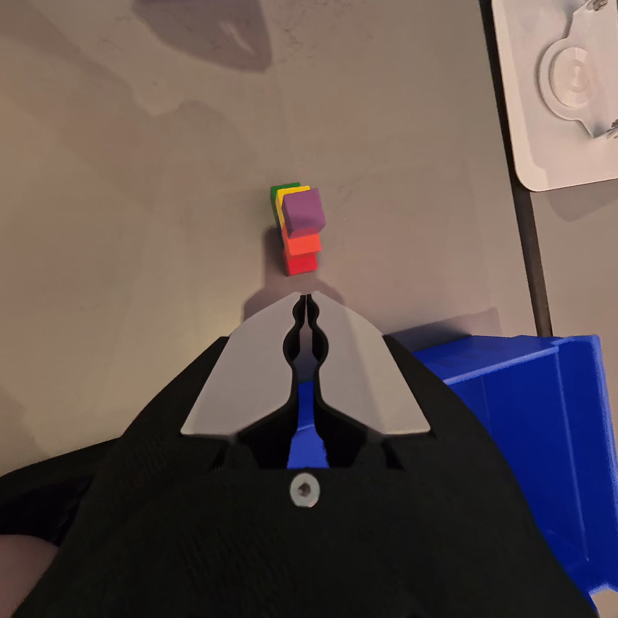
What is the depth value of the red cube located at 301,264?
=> 22.4 centimeters
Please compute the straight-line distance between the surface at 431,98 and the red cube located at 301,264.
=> 22.8 centimeters
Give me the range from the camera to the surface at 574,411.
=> 21.0 centimeters
